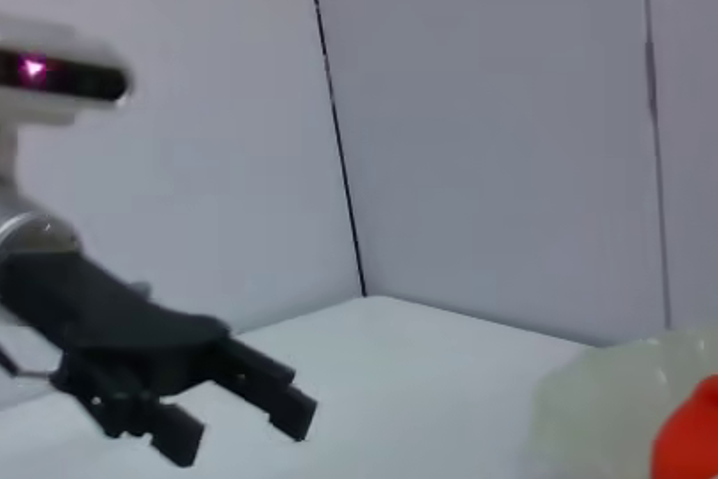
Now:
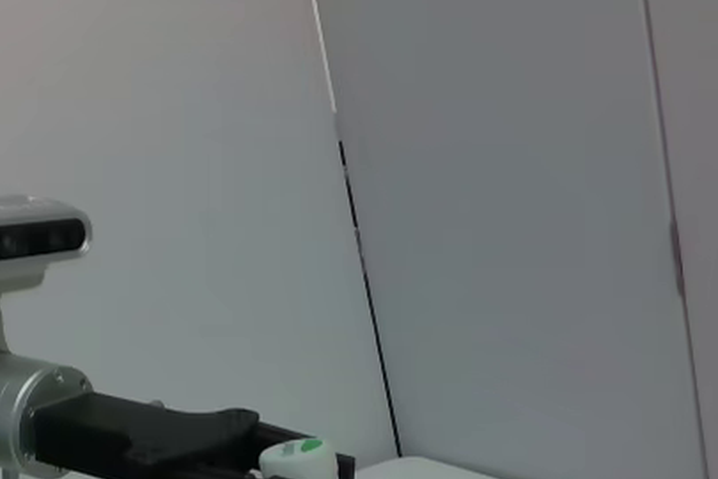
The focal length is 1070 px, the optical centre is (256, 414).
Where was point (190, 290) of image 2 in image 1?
[153, 118]
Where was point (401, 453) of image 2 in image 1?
[365, 290]
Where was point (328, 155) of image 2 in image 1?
out of view
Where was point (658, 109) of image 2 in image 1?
out of view
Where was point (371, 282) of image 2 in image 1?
[338, 114]
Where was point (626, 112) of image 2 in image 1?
out of view
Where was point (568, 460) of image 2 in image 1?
[531, 292]
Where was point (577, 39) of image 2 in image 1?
out of view
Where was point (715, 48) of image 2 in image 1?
out of view
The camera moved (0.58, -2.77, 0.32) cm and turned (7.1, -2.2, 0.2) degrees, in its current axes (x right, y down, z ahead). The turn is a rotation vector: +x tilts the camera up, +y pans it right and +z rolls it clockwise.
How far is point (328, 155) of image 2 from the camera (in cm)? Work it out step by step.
Same point in image 1: out of view, so can't triangulate
Depth ≈ 102.2 cm
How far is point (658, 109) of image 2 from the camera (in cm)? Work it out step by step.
Same point in image 1: out of view, so can't triangulate
Depth ≈ 67.0 cm
